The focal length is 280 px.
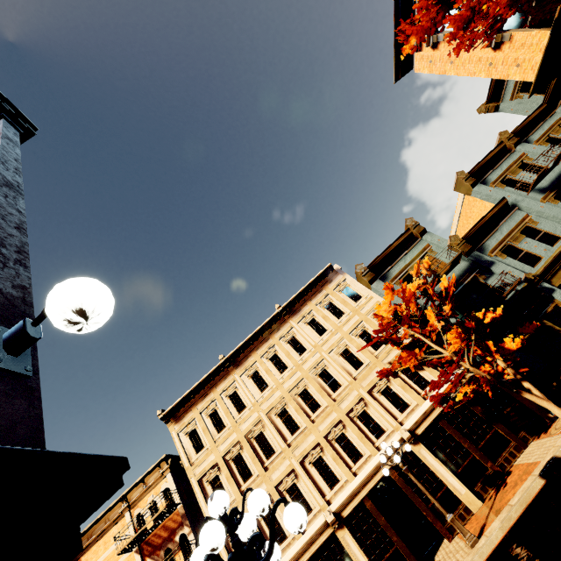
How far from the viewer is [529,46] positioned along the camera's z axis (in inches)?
464

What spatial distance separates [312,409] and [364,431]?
113 inches

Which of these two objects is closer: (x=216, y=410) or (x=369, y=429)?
(x=369, y=429)

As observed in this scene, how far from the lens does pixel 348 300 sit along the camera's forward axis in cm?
1864

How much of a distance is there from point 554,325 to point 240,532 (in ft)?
56.7

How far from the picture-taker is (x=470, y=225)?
22.0 meters

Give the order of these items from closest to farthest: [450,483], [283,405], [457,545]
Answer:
1. [457,545]
2. [450,483]
3. [283,405]

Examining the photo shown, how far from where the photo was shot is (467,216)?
2155 cm

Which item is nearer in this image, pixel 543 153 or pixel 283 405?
pixel 283 405

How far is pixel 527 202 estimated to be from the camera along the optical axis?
17.6m

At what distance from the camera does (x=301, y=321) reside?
18719 mm

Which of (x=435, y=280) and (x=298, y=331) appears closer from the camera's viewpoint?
(x=435, y=280)

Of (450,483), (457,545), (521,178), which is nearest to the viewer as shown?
(457,545)

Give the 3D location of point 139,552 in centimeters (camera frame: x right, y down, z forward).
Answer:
(-761, 1473, 1518)

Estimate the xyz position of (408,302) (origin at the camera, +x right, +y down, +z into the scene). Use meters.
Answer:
(6.34, 1.11, 13.95)

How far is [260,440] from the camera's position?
15.6 metres

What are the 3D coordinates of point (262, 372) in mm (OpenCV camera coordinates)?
(-1140, 5812, 17797)

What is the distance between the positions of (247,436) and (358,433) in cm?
614

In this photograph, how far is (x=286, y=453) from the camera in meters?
14.7

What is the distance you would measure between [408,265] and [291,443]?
12694 mm

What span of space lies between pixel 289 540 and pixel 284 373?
7545 mm

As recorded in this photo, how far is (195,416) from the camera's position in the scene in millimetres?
17438

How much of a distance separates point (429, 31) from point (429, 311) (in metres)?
10.2
